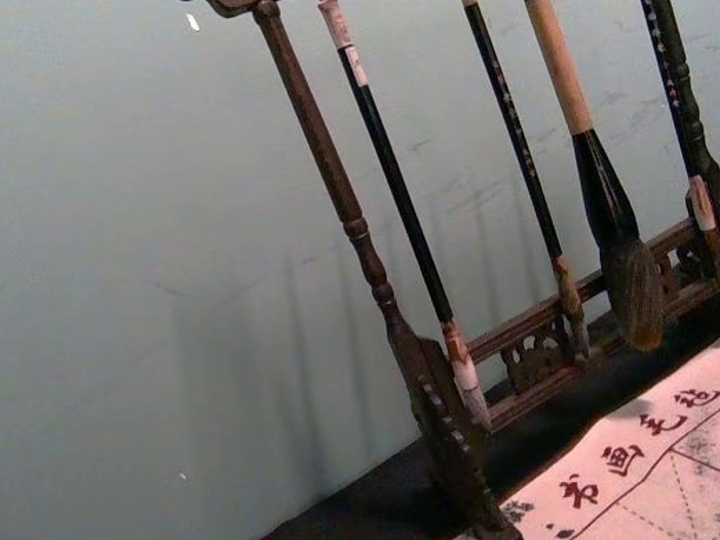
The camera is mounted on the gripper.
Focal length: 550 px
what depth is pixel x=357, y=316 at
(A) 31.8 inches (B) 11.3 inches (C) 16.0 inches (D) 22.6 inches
C
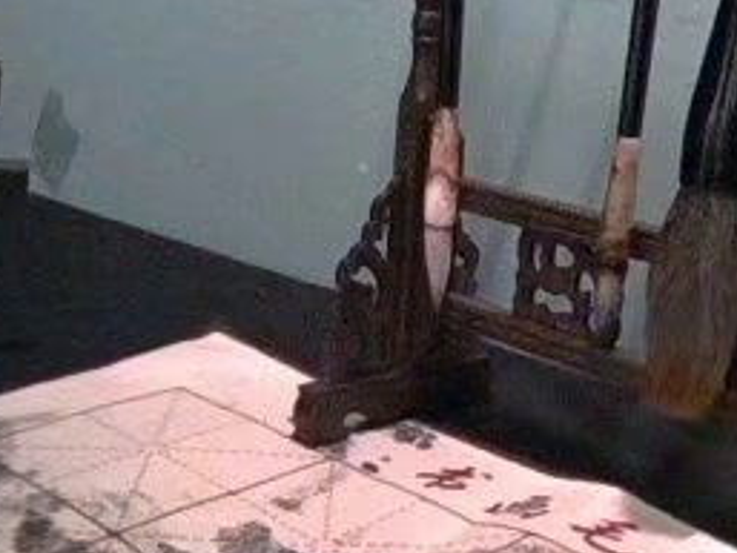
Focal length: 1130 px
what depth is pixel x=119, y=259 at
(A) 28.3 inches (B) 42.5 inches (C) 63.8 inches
A
